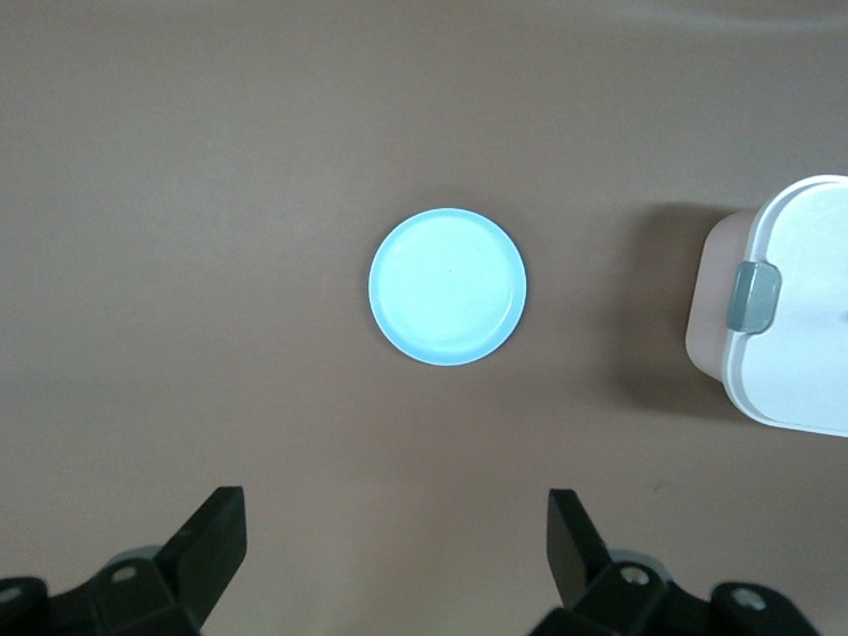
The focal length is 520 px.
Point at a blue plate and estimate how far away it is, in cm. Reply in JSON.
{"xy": [448, 278], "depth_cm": 61.6}
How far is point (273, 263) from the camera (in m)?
0.622
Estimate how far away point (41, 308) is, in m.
0.630
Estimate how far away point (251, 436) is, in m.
0.652
